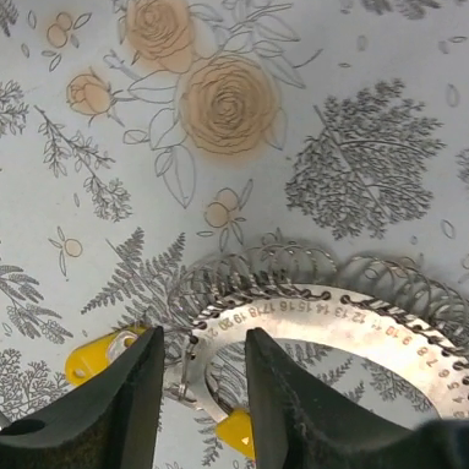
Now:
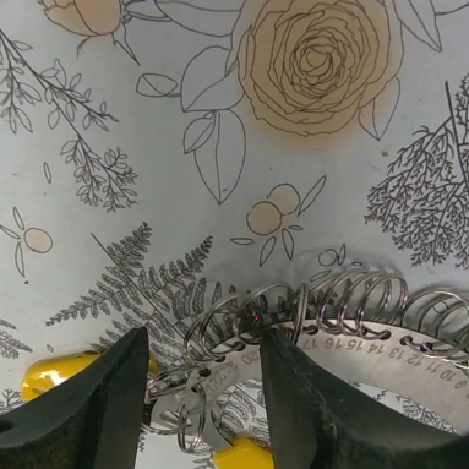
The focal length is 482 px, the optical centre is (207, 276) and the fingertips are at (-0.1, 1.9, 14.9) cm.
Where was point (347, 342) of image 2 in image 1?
[297, 304]
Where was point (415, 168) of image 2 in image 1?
[313, 165]
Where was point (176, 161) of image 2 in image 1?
[153, 182]
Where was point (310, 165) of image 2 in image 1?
[239, 173]
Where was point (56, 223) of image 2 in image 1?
[84, 234]
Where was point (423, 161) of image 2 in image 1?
[316, 159]
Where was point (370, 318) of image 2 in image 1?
[311, 282]
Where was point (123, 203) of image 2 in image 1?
[123, 215]
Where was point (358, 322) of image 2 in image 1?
[303, 286]
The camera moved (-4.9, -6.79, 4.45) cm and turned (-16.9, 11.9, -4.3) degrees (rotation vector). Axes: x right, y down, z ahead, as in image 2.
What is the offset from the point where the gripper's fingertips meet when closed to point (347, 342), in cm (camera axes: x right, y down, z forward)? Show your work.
Match in image 1: (297, 304)
Lens distortion: small
Without the rotation = (297, 304) rotated by (16.9, -11.9, 4.3) degrees = (199, 163)
Shift in y = 163 - 342 = -179 px
Pixels from centre = 163 - 276 = -113 px
Depth = (focal length * move down - pixels from centre * move ahead) / shift = (482 * (-6.79) - (-113) * 4.45) / (-179) = (-3272.78 - (-502.85)) / (-179) = -2769.93 / (-179) = 15.5 cm
Right of the camera = (x - centre x) * depth / focal length = (347 - 207) * 15.5 / 482 = 4.5 cm
Down from the camera = (y - centre y) * depth / focal length = (342 - 276) * 15.5 / 482 = 2.1 cm
From the fingertips = (right, down, depth) - fingertips = (4.5, 2.1, 15.5) - (-0.1, 1.9, 14.9) = (4.6, 0.2, 0.6) cm
Between the fingers? maybe
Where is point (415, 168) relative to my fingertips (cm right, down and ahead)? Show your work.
Match in image 1: (313, 165)
Lens distortion: small
Without the rotation = (313, 165) rotated by (16.9, -11.9, 4.3) degrees = (231, 10)
Shift in x = 231 - 415 = -184 px
Pixels from centre = 231 - 207 = 24 px
Depth = (focal length * move right - pixels from centre * move ahead) / shift = (482 * (-4.9) - 24 * 4.45) / (-184) = (-2361.8 - 106.8) / (-184) = -2468.6 / (-184) = 13.4 cm
Right of the camera = (x - centre x) * depth / focal length = (415 - 207) * 13.4 / 482 = 5.8 cm
Down from the camera = (y - centre y) * depth / focal length = (168 - 276) * 13.4 / 482 = -3.0 cm
From the fingertips = (right, down, depth) - fingertips = (5.8, -3.0, 13.4) - (-0.1, 1.9, 14.9) = (5.9, -4.9, -1.5) cm
Between the fingers? no
